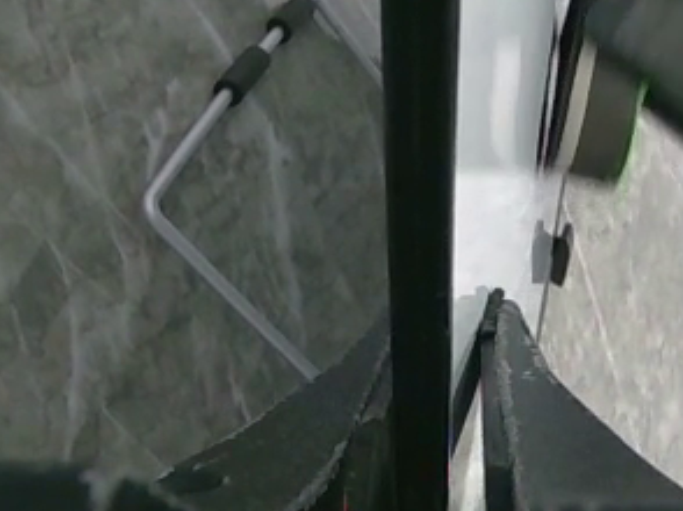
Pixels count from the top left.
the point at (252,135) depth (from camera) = 0.328 m
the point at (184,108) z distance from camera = 0.305 m
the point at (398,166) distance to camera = 0.081 m
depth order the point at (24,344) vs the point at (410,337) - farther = the point at (24,344)
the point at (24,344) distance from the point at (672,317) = 0.498 m
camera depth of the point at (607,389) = 0.501 m
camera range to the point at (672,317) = 0.625 m
